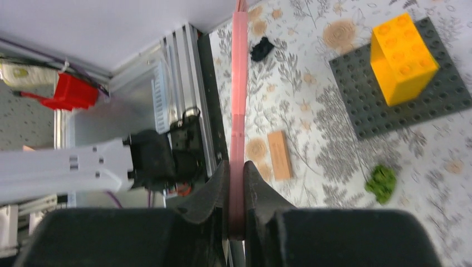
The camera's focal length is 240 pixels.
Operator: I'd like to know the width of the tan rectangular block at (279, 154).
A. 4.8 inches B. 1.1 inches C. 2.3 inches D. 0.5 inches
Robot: B
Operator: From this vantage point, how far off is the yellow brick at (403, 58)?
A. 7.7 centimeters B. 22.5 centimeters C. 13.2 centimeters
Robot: B
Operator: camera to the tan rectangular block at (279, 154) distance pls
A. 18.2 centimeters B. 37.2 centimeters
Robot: B
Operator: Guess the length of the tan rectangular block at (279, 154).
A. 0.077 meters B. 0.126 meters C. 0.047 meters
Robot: A
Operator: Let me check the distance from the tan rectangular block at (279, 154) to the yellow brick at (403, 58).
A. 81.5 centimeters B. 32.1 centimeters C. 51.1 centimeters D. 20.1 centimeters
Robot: D
